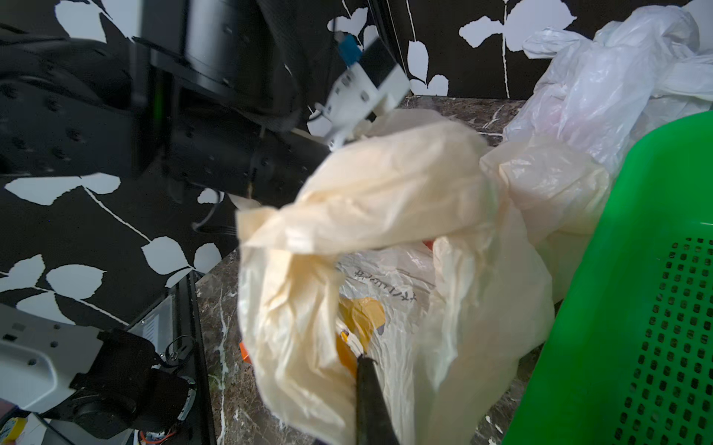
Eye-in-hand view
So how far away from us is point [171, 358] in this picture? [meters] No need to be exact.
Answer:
about 0.42m
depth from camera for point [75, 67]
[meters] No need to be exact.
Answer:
about 0.13m
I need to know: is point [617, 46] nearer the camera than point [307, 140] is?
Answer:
nope
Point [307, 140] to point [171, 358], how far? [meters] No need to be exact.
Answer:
about 0.45m
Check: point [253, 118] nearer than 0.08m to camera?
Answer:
nope
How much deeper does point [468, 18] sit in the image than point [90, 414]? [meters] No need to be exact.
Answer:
about 0.23m
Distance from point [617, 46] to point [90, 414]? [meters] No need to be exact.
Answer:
about 0.64m
